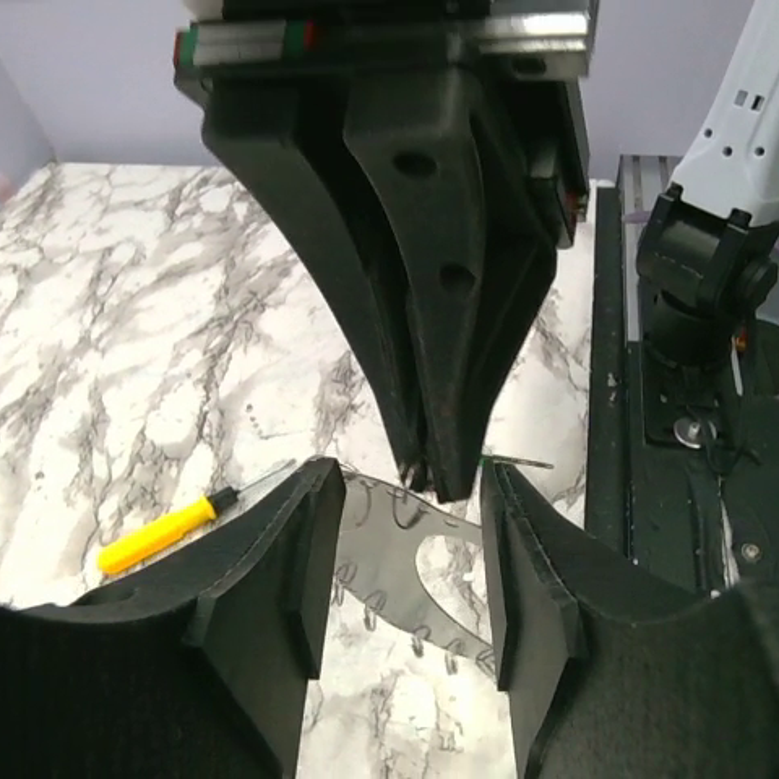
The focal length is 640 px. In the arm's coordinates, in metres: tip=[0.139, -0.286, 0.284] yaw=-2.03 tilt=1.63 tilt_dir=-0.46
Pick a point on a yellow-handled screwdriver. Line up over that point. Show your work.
Yellow-handled screwdriver: pixel (161, 534)
Going straight down, the gripper lands at: (470, 767)
Error right in the picture ~ -0.208 m
Error up in the picture ~ 0.140 m
Picture right, in the arm's axes = (cos(yaw), sin(yaw)) = (cos(-2.03), sin(-2.03)) = (-0.443, -0.896)
Picture up, in the arm's axes = (-sin(yaw), cos(yaw)) = (0.896, -0.443)
Move = error right * picture right + error up * picture up = -0.208 * (-0.443, -0.896) + 0.140 * (0.896, -0.443) = (0.218, 0.124) m
Target = tip + move = (0.139, -0.286) + (0.218, 0.124) = (0.357, -0.162) m
Distance to move = sqrt(0.218**2 + 0.124**2) = 0.251 m
Lined up before the move (within 0.02 m)? 0.251 >= 0.02, so no
